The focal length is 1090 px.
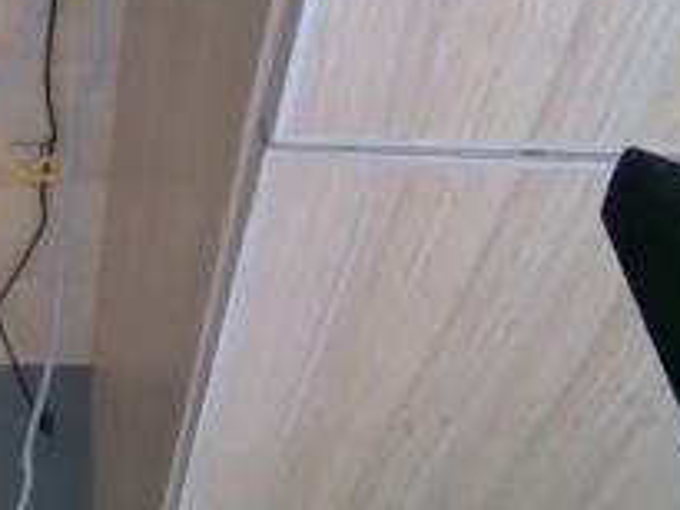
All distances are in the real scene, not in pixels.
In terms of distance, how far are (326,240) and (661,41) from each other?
0.433 feet

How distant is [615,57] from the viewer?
1.319 feet

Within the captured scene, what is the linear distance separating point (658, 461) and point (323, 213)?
255 mm

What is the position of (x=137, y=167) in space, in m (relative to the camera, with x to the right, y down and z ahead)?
(-0.136, -0.057, 0.722)

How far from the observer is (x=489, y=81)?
395 mm

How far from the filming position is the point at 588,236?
437 mm

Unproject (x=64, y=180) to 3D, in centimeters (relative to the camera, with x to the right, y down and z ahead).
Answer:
(-25.0, -6.5, 97.0)

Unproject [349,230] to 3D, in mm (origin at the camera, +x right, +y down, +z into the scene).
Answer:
(2, -8, 411)

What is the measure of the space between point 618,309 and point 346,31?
181 mm

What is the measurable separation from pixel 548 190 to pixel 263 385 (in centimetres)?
14.4

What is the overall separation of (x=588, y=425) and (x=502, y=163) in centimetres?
17.9

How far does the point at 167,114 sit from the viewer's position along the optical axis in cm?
58.0

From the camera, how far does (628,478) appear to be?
57.7cm

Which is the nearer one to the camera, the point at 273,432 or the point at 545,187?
the point at 545,187

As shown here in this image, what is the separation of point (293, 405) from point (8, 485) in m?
0.701

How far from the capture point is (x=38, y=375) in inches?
45.59

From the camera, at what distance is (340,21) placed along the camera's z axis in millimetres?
356

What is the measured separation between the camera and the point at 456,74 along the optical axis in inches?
15.28

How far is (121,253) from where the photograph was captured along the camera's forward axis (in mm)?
809
